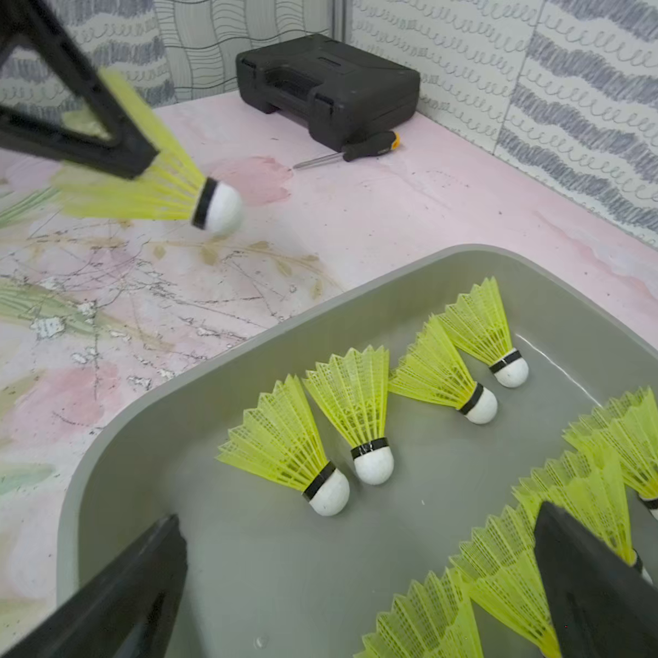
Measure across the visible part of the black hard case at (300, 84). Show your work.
Actual size ≈ 26.8 cm
Opposite edges: (235, 59), (402, 123)
Size in pixels = √((402 - 235)² + (123 - 59)²) = 179 px
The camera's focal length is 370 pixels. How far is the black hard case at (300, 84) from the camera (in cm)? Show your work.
Depth = focal length · actual size / size in pixels = 370 · 26.8 / 179 = 55.4 cm
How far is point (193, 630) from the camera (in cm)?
19.6
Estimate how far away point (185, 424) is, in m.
0.233
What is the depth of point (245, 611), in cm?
20.3
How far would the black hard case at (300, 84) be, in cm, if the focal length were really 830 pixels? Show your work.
Depth = focal length · actual size / size in pixels = 830 · 26.8 / 179 = 124.3 cm
